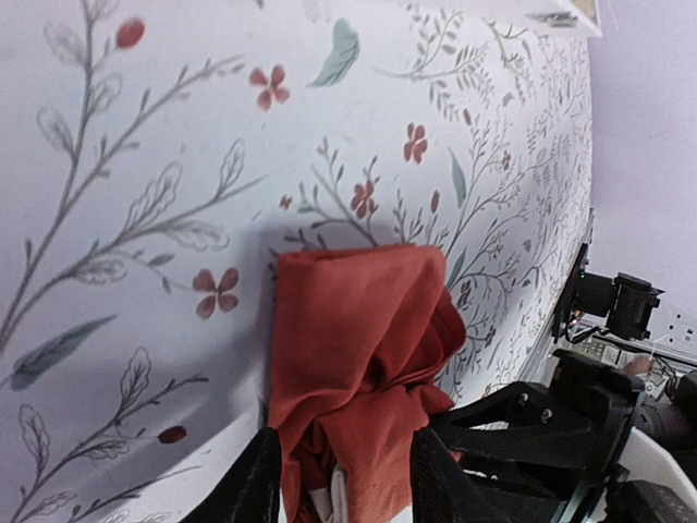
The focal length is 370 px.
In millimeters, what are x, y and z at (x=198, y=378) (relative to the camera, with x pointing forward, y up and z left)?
(89, -32, 39)

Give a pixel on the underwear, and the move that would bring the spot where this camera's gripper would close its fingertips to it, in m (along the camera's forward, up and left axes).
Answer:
(358, 348), offset (0.015, 0.025, -0.004)

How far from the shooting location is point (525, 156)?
0.784 ft

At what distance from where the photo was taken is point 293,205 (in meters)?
0.102

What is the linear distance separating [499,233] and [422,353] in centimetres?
11.6

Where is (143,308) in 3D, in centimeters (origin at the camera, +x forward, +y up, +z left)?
(7.6, -1.2, 4.6)

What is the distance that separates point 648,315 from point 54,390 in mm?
585

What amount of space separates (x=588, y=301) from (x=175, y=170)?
57.2 cm

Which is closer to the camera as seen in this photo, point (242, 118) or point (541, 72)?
point (242, 118)

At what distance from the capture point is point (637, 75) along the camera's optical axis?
43.1 cm

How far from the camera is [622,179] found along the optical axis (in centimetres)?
53.9

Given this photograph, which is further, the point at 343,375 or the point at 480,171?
the point at 480,171

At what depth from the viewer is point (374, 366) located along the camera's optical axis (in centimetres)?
12.7

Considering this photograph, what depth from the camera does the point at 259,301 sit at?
0.099 metres

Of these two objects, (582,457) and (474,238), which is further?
(474,238)

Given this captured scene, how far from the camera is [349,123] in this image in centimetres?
11.1

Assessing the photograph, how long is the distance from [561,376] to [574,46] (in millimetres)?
410

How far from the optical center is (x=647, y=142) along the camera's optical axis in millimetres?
475
